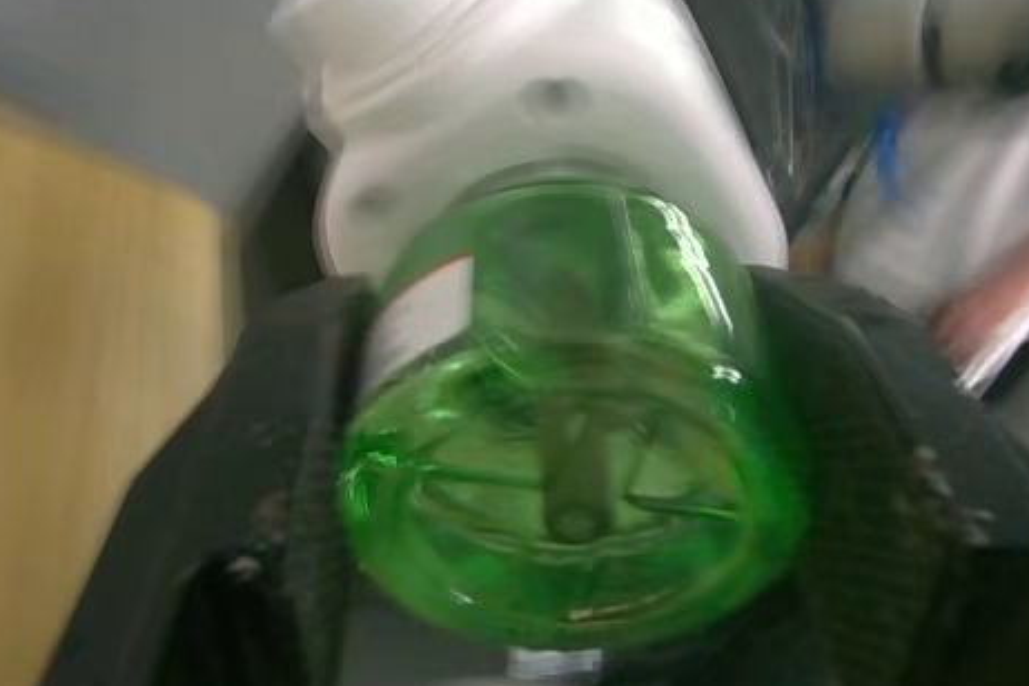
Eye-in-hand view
- How wide do my fingers need to spread to hold the green bottle at (571, 464)? Roughly is fine.
- 4 cm
